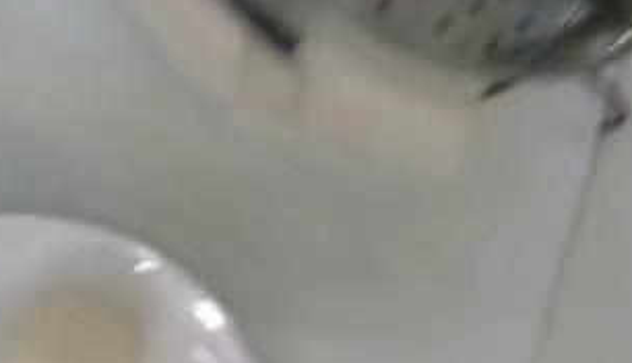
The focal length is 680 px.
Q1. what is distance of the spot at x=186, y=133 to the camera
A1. 447 mm.

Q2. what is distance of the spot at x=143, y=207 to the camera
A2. 433 mm.

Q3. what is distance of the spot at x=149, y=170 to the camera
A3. 436 mm.

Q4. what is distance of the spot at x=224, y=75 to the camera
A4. 369 mm.

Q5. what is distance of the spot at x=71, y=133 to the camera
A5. 417 mm.

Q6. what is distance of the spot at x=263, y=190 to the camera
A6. 468 mm.

